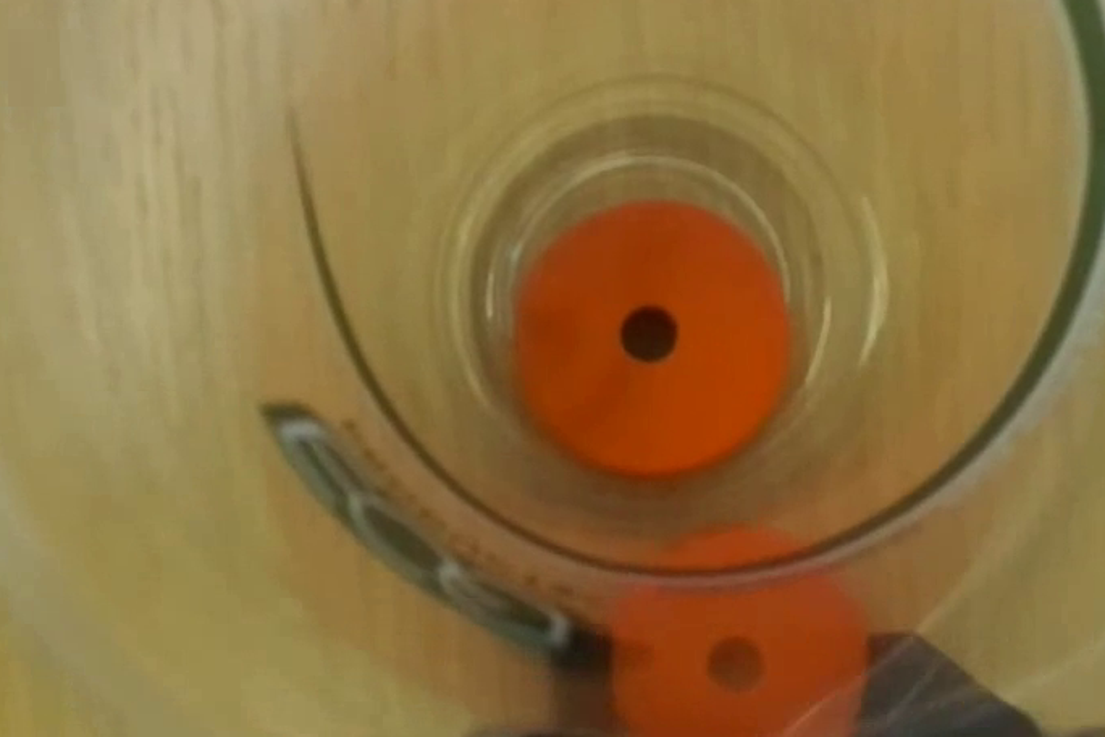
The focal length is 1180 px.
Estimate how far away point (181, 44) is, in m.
0.165
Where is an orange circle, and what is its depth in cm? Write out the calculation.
Position in the image: (650, 349)
Edge pixels: (514, 339), (790, 339)
Size in the image = 790 - 514 = 276 px
True size ≈ 3.6 cm
Distance = focal length * true size / size in the image = 1180 * 3.6 / 276 = 15.4 cm
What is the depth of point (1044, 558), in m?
0.165
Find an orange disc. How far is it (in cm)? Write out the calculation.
Position in the image: (737, 656)
Edge pixels: (613, 692), (866, 673)
Size in the image = sqrt((866 - 613)^2 + (692 - 673)^2) = 254 px
True size ≈ 3.7 cm
Distance = focal length * true size / size in the image = 1180 * 3.7 / 254 = 17.2 cm
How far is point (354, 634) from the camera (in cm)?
17.0
